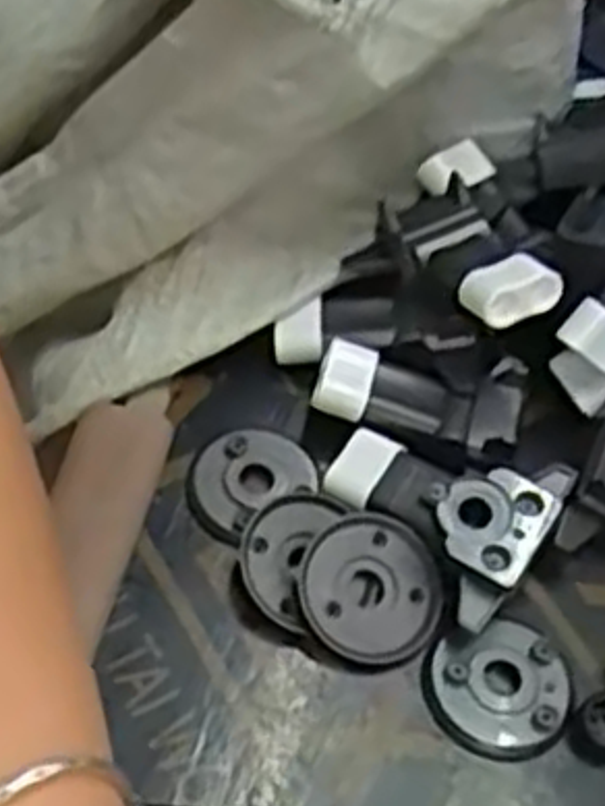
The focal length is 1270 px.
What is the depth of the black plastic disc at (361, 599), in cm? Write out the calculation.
Edges: (369, 511), (369, 668)
True size ≈ 4.6 cm
Size in the image = 668 − 511 = 157 px
Depth = focal length × true size / size in the image = 1270 × 4.6 / 157 = 37.2 cm
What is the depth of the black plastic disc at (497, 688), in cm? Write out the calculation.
Edges: (423, 688), (571, 688)
True size ≈ 4.3 cm
Size in the image = 571 − 423 = 148 px
Depth = focal length × true size / size in the image = 1270 × 4.3 / 148 = 36.9 cm
